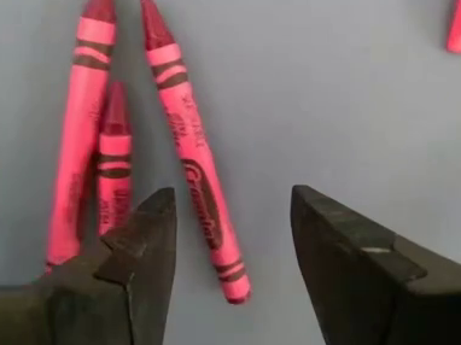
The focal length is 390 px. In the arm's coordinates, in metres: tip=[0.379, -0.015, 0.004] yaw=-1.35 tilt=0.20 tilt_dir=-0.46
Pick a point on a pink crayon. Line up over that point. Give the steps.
Pink crayon: pixel (114, 164)
Where the gripper would land: (230, 207)
Gap right in the image ≈ -0.032 m
Gap up in the image ≈ 0.014 m
Image right, in the arm's axes = (cos(yaw), sin(yaw)) = (cos(-1.35), sin(-1.35)) = (0.219, -0.976)
Image up, in the arm's axes = (-sin(yaw), cos(yaw)) = (0.976, 0.219)
Move = gap right × image right + gap up × image up = -0.032 × (0.219, -0.976) + 0.014 × (0.976, 0.219) = (0.007, 0.034) m
Goal = tip + move = (0.379, -0.015) + (0.007, 0.034) = (0.386, 0.019) m
Length of the move = √(0.007² + 0.034²) = 0.035 m
Lined up before moving (within 0.02 m)? 0.035 ≥ 0.02, so no
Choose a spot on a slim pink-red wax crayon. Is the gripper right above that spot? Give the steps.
Slim pink-red wax crayon: pixel (164, 54)
Where the gripper would land: (230, 207)
Gap right in the image ≈ -0.018 m
Gap up in the image ≈ 0.042 m
Image right, in the arm's axes = (cos(yaw), sin(yaw)) = (cos(-1.35), sin(-1.35)) = (0.219, -0.976)
Image up, in the arm's axes = (-sin(yaw), cos(yaw)) = (0.976, 0.219)
Move = gap right × image right + gap up × image up = -0.018 × (0.219, -0.976) + 0.042 × (0.976, 0.219) = (0.037, 0.027) m
Goal = tip + move = (0.379, -0.015) + (0.037, 0.027) = (0.416, 0.012) m
Length of the move = √(0.037² + 0.027²) = 0.046 m
Lined up (within 0.02 m)? 0.046 ≥ 0.02, so no
